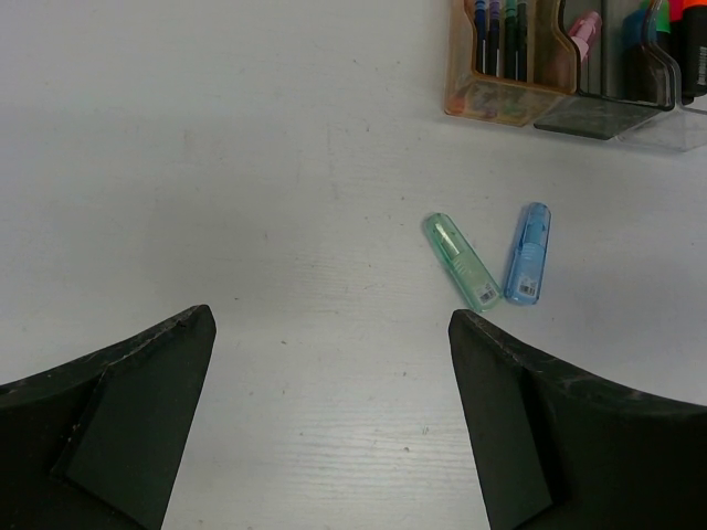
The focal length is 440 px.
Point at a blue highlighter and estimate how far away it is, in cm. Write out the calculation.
Position in the image: (529, 252)
Edge pixels: (520, 304), (536, 202)
Size in the image = √((536 - 520)² + (304 - 202)²) = 103 px
Physical size ≈ 8.6 cm
Distance = focal length · physical size / size in the image = 440 · 8.6 / 103 = 36.7 cm
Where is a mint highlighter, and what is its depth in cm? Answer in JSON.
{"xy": [463, 262], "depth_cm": 33.5}
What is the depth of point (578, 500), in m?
0.070
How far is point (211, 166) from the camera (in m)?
0.330
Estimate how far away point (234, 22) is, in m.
0.347
